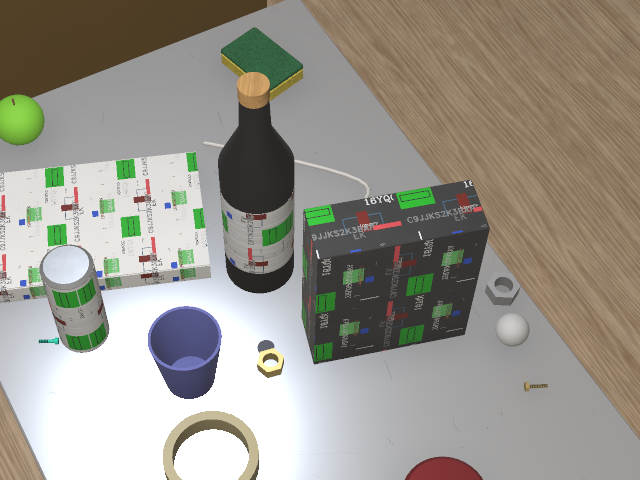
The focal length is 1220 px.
What distance separates the ball at 512,329 from the box at 391,270? In m, please. Answer: 0.19 m.
In this image, is the ball at 512,329 over 2.8 m away from the camera? Answer: No.
From where the camera stands, is the point at 179,115 or the can at 75,298 closer? Answer: The can at 75,298.
How much distance separates the camera from the point at 143,209? In m, please. Answer: 1.37 m.
How far is it from the can at 75,298 over to the nut at 273,356? In m, please. Answer: 0.22 m.
What's the z-distance of the box at 391,270 from the camera? In m, please. Answer: 1.17 m.
Which has the lower depth value, the point at 64,231 or the point at 373,272? Answer: The point at 373,272.
